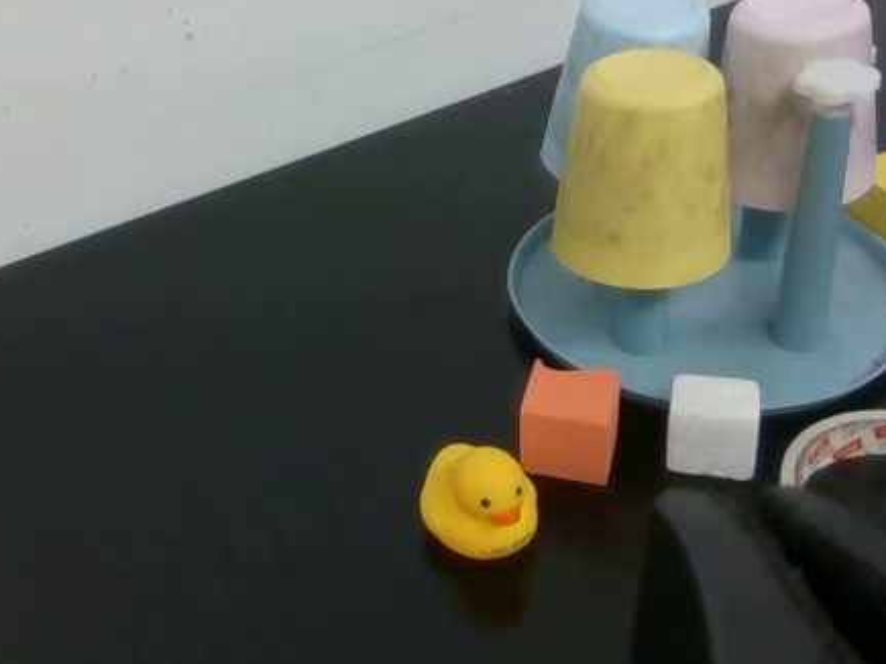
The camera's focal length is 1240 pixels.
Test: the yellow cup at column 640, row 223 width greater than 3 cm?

yes

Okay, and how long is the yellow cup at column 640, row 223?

About 11.0 cm.

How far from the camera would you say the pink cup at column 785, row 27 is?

About 58.2 cm.

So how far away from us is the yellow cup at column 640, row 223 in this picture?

The yellow cup at column 640, row 223 sits about 56.2 cm away.

